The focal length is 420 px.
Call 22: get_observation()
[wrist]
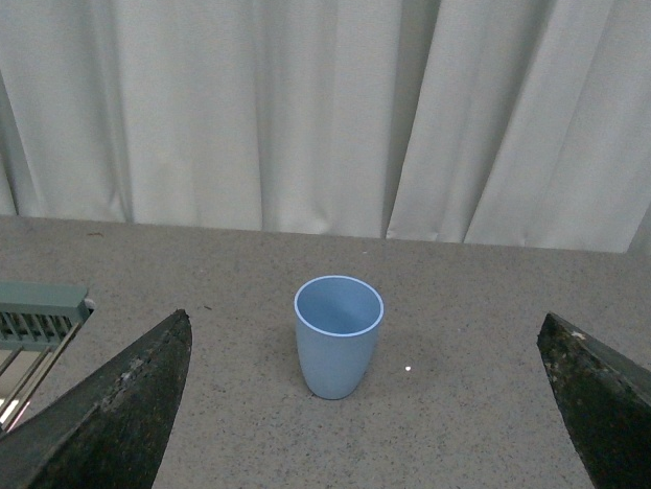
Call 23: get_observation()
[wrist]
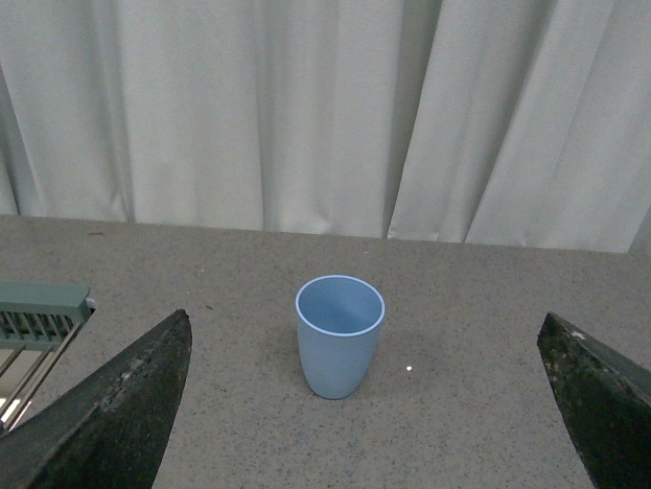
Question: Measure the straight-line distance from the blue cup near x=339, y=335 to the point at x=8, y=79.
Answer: Straight line: 53.8 cm.

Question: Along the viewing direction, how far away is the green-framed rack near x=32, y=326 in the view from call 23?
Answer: Roughly 47.3 cm.

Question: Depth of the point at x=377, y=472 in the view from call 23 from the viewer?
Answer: Its depth is about 34.8 cm.

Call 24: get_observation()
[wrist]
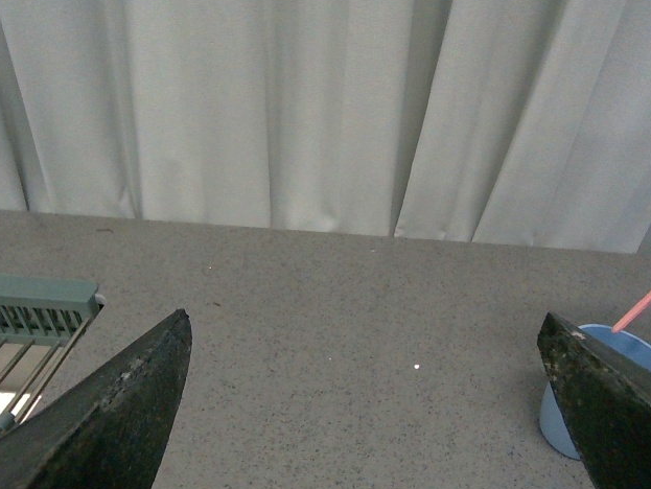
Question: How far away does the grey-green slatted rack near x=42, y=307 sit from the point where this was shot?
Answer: That's 46.8 cm.

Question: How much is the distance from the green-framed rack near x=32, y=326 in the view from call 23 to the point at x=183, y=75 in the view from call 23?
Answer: The distance is about 35.5 cm.

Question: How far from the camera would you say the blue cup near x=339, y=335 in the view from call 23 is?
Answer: Maybe 33.3 cm.

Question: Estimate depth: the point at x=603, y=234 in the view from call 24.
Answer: I'd say 65.2 cm.

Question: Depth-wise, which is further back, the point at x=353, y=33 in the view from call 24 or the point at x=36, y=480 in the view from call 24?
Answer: the point at x=353, y=33 in the view from call 24

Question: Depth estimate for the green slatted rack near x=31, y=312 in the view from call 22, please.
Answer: Close to 46.0 cm.

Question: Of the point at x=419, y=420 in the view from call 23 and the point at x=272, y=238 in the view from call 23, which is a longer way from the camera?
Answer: The point at x=272, y=238 in the view from call 23 is the more distant one.

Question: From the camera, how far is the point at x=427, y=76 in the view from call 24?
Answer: Roughly 54.5 cm from the viewpoint.

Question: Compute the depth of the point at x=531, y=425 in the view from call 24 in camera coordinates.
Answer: Looks like 39.5 cm.

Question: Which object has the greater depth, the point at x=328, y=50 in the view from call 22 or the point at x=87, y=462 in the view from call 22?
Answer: Probably the point at x=328, y=50 in the view from call 22.

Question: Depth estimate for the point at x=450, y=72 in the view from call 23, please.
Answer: 51.9 cm, roughly.

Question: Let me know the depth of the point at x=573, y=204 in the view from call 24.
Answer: I'd say 62.9 cm.

